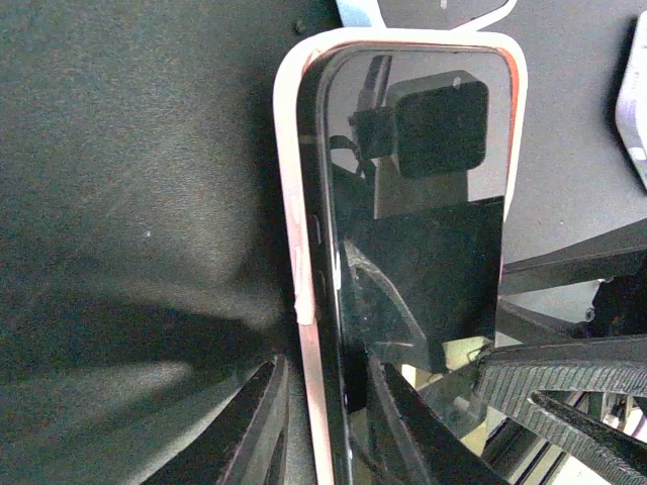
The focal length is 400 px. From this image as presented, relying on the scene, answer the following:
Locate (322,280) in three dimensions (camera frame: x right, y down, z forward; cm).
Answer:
(0.0, 0.8, 8.8)

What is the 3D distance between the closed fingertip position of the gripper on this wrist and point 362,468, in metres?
0.03

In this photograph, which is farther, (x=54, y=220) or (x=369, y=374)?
(x=369, y=374)

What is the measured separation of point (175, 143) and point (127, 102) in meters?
0.01

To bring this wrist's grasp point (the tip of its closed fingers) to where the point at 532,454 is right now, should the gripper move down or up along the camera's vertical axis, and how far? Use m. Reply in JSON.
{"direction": "down", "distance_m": 0.095}

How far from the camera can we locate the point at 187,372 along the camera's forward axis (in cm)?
9.0

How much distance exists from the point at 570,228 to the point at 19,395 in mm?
254

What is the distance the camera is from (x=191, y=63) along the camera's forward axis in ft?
0.26

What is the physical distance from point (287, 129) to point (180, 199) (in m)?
0.03

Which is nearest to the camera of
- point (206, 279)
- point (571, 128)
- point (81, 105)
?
point (81, 105)

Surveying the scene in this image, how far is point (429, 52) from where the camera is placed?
8.9 centimetres

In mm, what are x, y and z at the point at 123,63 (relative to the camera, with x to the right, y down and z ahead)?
(-37, -34, 72)

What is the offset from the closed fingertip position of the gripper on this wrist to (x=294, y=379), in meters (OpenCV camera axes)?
(-0.009, 0.004, 0.016)

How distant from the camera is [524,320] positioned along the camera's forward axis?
156 millimetres

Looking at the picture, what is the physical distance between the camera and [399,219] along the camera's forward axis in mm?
94

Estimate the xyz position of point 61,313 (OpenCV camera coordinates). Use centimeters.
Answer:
(-4.8, 1.3, 7.2)

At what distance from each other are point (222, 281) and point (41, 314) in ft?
0.12

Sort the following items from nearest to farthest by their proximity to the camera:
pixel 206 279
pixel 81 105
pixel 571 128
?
pixel 81 105
pixel 206 279
pixel 571 128

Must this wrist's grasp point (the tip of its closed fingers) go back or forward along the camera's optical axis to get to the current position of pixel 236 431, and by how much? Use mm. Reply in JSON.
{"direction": "back", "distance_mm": 35}

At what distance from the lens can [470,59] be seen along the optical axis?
97 millimetres

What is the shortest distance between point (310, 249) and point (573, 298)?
0.749ft

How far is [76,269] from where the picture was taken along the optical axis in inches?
2.87

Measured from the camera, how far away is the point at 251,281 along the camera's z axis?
0.10m

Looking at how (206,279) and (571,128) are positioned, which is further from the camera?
(571,128)

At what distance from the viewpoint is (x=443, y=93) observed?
9.3cm

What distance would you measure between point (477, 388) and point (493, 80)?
0.09 meters
